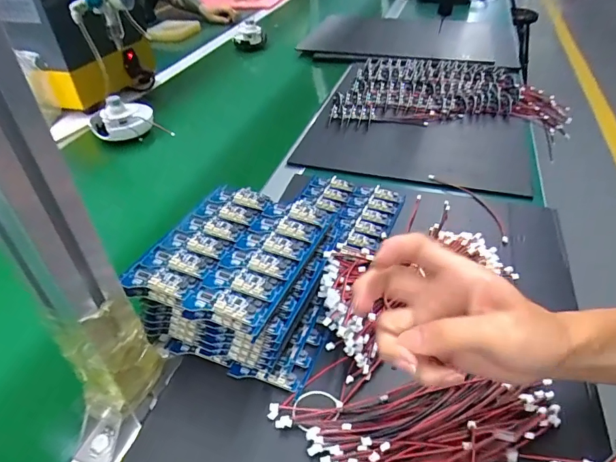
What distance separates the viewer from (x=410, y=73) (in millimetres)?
920

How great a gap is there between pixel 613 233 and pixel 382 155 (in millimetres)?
691

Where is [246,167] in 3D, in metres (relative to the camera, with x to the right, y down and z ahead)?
(-0.251, -0.260, 1.749)

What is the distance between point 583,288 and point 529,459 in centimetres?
97.6

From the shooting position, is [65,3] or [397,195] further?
[65,3]

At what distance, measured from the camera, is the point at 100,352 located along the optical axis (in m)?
0.297

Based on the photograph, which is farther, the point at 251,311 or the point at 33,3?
the point at 33,3

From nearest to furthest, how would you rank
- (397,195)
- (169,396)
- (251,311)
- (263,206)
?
(251,311)
(169,396)
(263,206)
(397,195)

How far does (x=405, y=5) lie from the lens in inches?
62.00

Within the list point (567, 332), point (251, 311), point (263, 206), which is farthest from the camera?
point (263, 206)

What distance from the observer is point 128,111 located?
2.507ft

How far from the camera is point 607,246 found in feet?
3.530

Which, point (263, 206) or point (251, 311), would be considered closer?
point (251, 311)

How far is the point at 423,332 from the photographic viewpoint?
0.264m

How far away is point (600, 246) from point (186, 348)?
1.080m

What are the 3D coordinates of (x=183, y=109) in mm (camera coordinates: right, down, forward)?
(-412, -403, 1409)

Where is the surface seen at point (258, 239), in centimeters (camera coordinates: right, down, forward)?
(-4.6, 0.8, 40.0)

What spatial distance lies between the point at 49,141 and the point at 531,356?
292 mm

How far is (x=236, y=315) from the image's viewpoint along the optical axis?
12.95 inches

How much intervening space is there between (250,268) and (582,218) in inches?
37.32

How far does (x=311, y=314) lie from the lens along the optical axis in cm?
43.7

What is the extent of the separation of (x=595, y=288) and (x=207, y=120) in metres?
1.297

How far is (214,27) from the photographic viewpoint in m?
1.289
